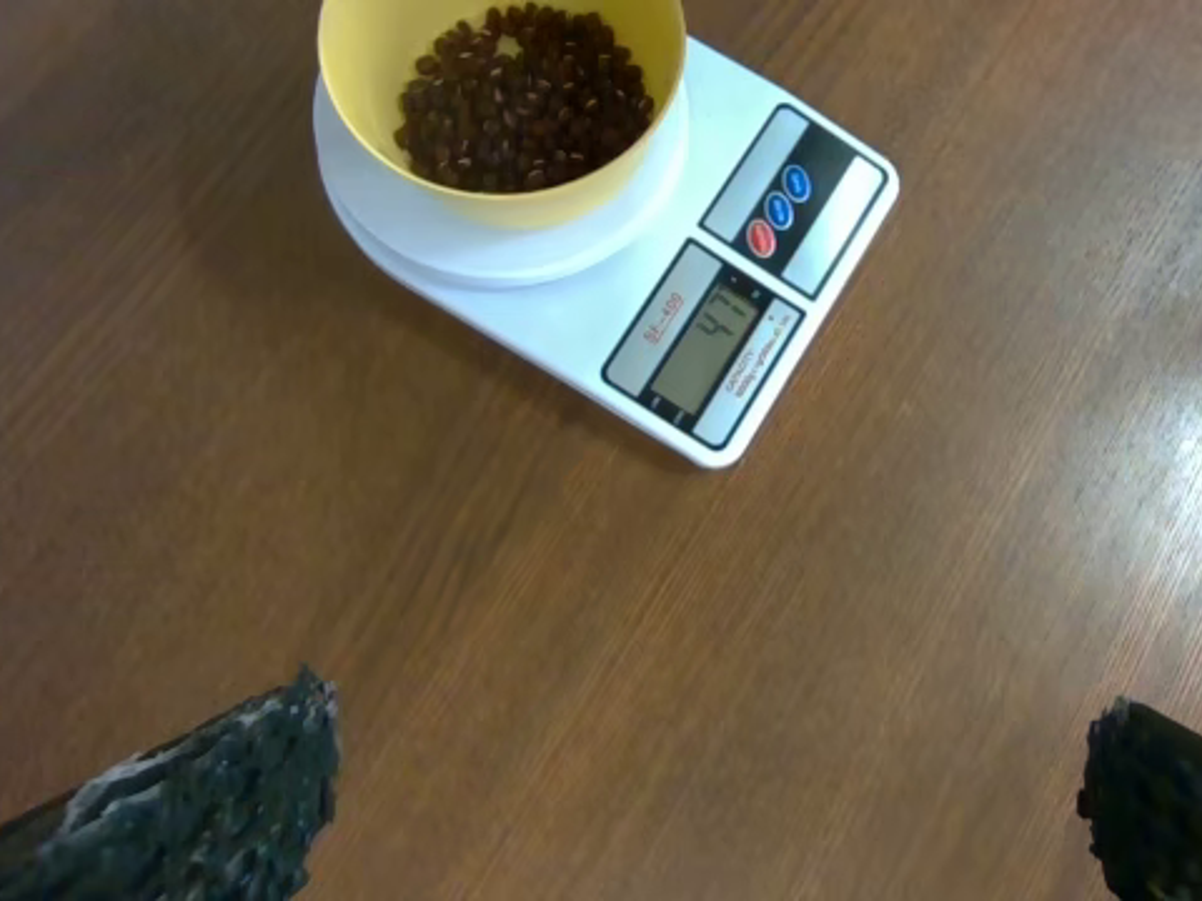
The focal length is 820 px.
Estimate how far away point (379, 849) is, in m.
0.291
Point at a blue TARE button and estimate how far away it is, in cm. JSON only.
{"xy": [800, 186], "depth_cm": 33.4}
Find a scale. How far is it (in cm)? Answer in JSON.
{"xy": [659, 299], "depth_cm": 31.8}
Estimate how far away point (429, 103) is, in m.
0.302
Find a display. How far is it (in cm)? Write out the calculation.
Pixel: (727, 316)
Edges: (671, 401), (739, 297)
Apparent span = sqrt((739 - 671)^2 + (401 - 297)^2) = 124 px
Actual span: about 5.0 cm
Distance from the camera = focal length * actual span / apparent span = 820 * 5.0 / 124 = 33.1 cm
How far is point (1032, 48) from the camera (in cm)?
38.0
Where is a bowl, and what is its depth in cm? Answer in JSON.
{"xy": [369, 63], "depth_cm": 28.3}
